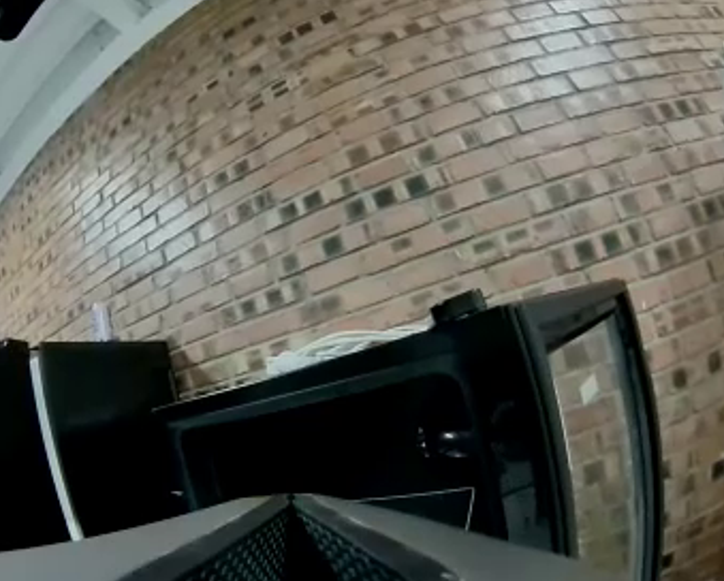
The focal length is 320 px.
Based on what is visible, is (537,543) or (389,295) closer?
(537,543)

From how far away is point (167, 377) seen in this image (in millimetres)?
695

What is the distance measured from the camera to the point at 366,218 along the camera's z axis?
0.700m

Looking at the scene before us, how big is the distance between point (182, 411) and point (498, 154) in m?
0.741

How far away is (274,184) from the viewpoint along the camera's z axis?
757 millimetres

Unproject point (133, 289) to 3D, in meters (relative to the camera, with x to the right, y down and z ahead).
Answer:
(-0.676, -0.021, 0.811)

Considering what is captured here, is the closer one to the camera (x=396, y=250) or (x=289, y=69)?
(x=396, y=250)

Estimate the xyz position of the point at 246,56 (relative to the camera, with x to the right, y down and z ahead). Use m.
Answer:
(-0.310, -0.723, 0.844)

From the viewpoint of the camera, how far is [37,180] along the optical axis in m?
1.054

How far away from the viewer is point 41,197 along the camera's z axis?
102.0 centimetres

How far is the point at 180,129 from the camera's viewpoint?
85.4 cm

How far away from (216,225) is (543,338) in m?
0.780

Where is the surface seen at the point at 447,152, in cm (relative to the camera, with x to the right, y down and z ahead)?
(18.8, -29.4, 68.9)

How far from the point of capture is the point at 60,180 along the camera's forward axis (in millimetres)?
991

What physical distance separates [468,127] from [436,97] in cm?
10.6

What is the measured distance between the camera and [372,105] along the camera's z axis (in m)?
0.738

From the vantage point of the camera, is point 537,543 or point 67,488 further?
point 67,488

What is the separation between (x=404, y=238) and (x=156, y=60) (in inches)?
45.64

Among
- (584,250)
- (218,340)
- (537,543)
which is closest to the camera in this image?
(537,543)

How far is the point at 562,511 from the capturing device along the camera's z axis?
0.528 feet

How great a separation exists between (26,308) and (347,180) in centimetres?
147.8

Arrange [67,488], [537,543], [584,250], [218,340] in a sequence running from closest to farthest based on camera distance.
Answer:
[537,543], [67,488], [584,250], [218,340]

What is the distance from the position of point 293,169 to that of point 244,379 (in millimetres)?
517
